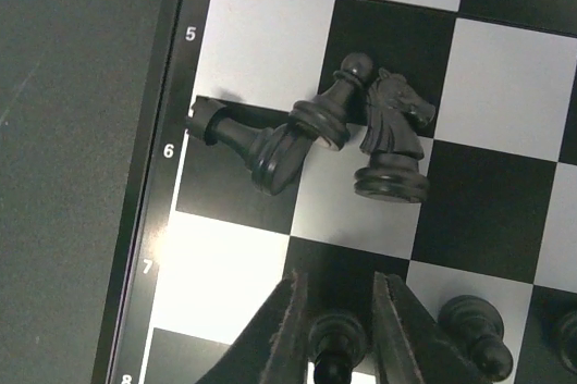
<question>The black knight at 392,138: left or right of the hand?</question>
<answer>right</answer>
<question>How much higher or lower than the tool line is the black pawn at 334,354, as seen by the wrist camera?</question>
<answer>down 1.2 centimetres</answer>
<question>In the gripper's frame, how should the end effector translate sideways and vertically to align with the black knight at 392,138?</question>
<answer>right 1.2 centimetres, up 3.1 centimetres</answer>
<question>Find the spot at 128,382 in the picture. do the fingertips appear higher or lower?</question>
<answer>higher</answer>
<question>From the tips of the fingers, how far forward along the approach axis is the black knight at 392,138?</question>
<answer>1.9 centimetres</answer>
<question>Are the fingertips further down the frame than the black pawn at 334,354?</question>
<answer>no</answer>
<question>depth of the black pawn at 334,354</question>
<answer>9.7 centimetres</answer>
